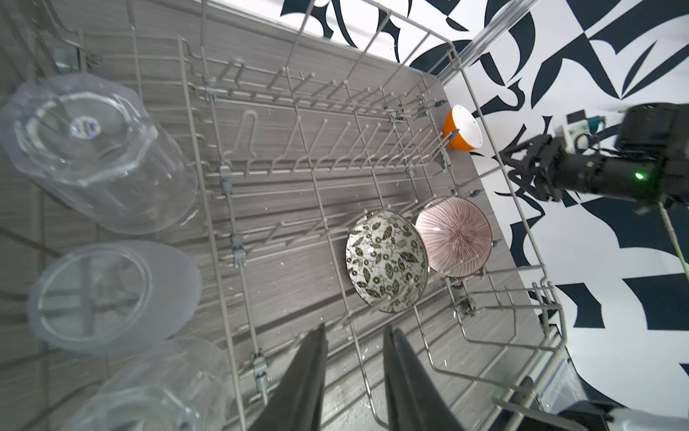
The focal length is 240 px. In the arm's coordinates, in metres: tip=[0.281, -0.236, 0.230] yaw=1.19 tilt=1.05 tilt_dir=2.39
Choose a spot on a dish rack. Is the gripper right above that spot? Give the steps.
Dish rack: pixel (320, 171)
Where the gripper would land: (244, 340)
Error right in the image ~ 0.069 m
Error up in the image ~ 0.223 m
Image right, in the arm's axes = (cos(yaw), sin(yaw)) = (cos(1.19), sin(1.19)) = (0.372, 0.928)
Image up, in the arm's axes = (-sin(yaw), cos(yaw)) = (-0.928, 0.372)
Move = error right * image right + error up * image up = 0.069 * (0.372, 0.928) + 0.223 * (-0.928, 0.372) = (-0.181, 0.147) m
New position = tip + move = (0.281, -0.236) + (-0.181, 0.147) = (0.100, -0.089) m
Length of the move = sqrt((-0.181)**2 + 0.147**2) = 0.233 m
Lined up (within 0.02 m)? 0.233 >= 0.02, so no
